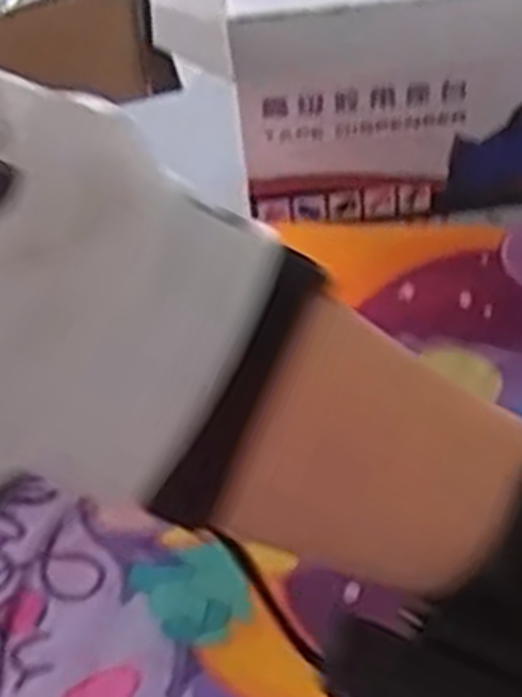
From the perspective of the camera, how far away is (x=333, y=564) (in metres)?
0.316

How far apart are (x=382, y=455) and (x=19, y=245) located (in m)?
0.106

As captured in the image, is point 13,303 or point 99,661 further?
point 99,661

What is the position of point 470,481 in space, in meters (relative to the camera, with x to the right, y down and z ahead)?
(0.053, 0.034, 0.293)

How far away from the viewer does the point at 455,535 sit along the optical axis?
0.975 ft

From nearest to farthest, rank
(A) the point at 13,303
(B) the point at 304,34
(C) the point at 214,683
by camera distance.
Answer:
(A) the point at 13,303
(C) the point at 214,683
(B) the point at 304,34

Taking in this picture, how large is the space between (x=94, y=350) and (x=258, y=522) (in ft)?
0.242

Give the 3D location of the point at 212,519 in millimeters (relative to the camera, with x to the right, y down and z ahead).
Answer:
(-13, 46, 321)

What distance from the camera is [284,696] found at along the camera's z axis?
45.1 centimetres

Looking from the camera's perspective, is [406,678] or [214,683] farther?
[214,683]

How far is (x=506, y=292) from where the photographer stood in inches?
23.27

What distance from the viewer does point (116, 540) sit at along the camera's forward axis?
20.30 inches

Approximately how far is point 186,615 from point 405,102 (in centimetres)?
29.8

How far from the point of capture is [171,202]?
0.284 metres

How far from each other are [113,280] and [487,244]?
0.352m

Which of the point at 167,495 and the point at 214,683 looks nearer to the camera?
the point at 167,495

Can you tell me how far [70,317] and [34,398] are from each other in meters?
0.020

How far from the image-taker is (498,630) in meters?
0.305

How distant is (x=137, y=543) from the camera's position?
1.690 feet

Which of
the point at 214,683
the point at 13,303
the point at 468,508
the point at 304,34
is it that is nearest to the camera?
the point at 13,303

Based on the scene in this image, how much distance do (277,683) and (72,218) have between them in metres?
0.250

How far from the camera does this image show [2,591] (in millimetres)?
504

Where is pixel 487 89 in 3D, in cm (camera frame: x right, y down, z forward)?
(12.6, -14.4, 62.0)
